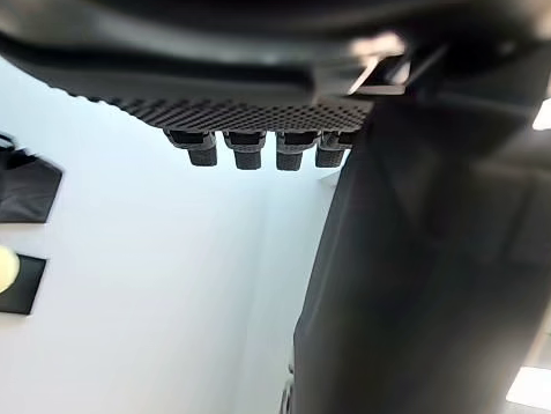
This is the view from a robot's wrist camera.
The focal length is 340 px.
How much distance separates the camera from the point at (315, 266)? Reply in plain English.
I'd estimate 7.4 cm.
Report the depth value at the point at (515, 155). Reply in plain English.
Its depth is about 4.6 cm.
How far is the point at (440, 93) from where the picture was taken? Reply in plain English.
Roughly 5.1 cm from the viewpoint.
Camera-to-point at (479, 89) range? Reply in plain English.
Its depth is about 4.9 cm.
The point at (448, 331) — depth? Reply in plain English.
5.0 cm.
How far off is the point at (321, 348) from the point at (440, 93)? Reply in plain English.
~4.6 cm
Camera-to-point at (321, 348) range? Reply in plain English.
Roughly 6.2 cm from the viewpoint.
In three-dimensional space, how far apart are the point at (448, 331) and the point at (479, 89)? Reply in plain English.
Somewhere around 3.4 cm.
